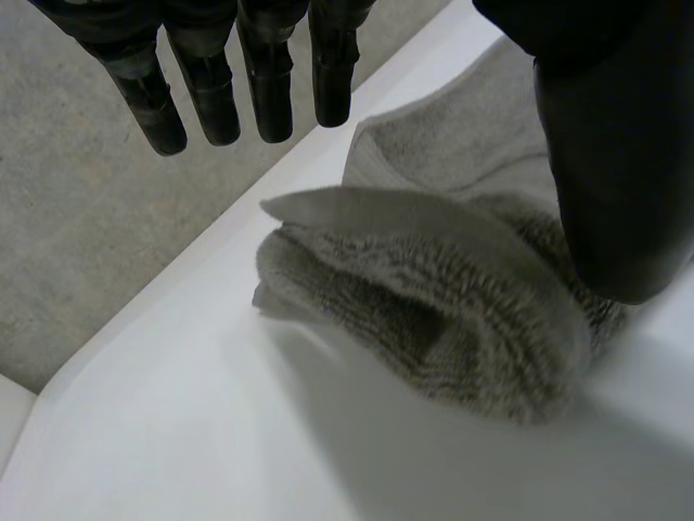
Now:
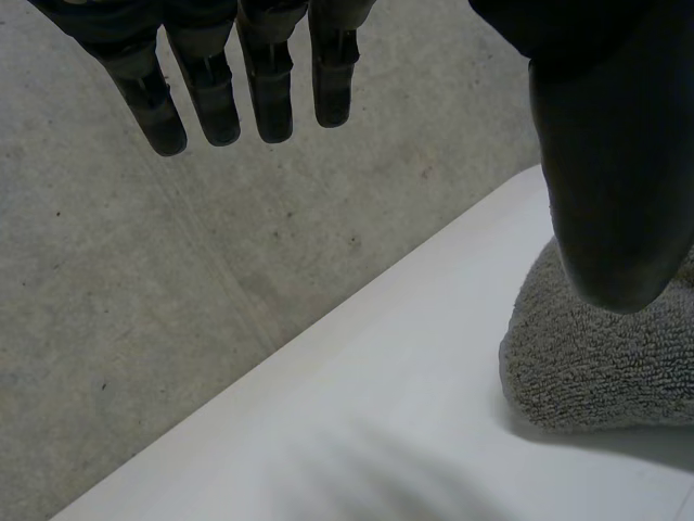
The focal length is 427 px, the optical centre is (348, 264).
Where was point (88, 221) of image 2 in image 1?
out of view
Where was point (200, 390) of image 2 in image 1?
[269, 150]
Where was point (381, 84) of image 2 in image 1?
out of view
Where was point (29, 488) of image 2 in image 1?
[143, 241]
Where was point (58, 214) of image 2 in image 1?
out of view
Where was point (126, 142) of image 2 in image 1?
out of view
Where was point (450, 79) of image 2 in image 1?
out of view
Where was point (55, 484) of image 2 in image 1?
[163, 238]
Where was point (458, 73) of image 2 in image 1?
out of view
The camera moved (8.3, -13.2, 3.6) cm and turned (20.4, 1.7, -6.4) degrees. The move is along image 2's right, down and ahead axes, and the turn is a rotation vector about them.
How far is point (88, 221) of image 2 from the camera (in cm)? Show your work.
Same point in image 1: out of view, so can't triangulate
Depth by eye ≈ 55.4 cm
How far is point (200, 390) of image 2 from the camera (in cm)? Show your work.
Same point in image 1: (269, 150)
Lens distortion: small
With the camera's turn undone = (269, 150) rotated by (-20.4, -1.7, 6.4) degrees = (263, 296)
Shift in y = 296 - 390 = -94 px
Pixels from centre = 296 - 264 = 32 px
Depth = (focal length × move down - pixels from centre × move ahead) / shift = (427 × (-13.2) - 32 × 3.6) / (-94) = (-5636.4 - 115.2) / (-94) = -5751.6 / (-94) = 61.2 cm
